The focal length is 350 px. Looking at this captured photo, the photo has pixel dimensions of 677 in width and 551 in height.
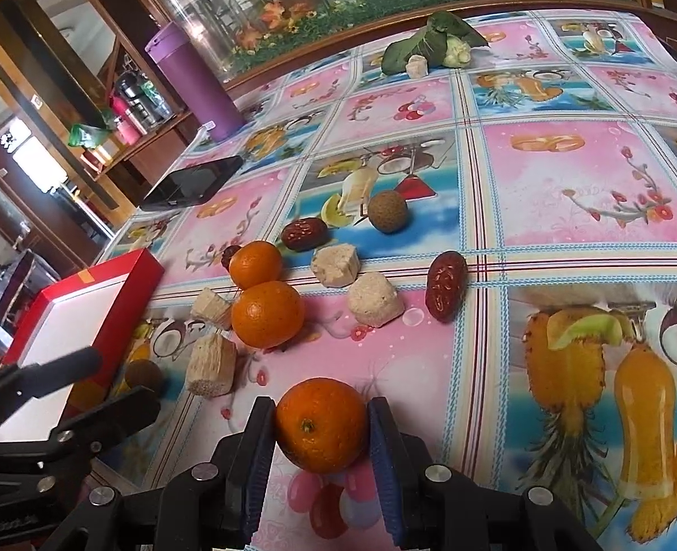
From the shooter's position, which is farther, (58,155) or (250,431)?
(58,155)

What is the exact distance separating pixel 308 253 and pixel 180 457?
5.35 inches

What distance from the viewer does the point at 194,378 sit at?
147 mm

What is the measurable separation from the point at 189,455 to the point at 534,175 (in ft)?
0.792

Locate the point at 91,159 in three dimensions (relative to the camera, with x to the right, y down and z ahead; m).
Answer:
(-1.427, -0.736, 1.591)

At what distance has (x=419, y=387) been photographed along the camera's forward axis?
0.125m

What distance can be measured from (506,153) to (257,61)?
136.9 cm

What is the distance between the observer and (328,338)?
159mm

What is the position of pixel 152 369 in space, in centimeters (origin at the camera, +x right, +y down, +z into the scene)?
(-10.9, 5.3, 17.7)

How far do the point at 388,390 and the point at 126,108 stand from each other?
6.739 ft

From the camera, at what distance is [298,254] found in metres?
0.212

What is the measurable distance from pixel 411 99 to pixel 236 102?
1.445 ft

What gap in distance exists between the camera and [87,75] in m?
1.507

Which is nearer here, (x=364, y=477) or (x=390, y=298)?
(x=364, y=477)

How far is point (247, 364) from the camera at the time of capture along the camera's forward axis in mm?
168

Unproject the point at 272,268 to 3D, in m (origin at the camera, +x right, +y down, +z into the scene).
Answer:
(-0.036, -0.004, 0.188)

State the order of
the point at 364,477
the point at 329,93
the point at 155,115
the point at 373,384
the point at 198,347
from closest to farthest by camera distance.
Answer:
1. the point at 364,477
2. the point at 373,384
3. the point at 198,347
4. the point at 329,93
5. the point at 155,115

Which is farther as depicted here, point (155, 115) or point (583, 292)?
point (155, 115)

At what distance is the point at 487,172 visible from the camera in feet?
0.630

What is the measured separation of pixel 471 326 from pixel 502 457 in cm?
5.5

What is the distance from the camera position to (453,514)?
58 mm

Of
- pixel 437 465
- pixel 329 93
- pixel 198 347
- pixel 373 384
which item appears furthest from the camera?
pixel 329 93

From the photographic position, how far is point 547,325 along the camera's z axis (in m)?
0.118
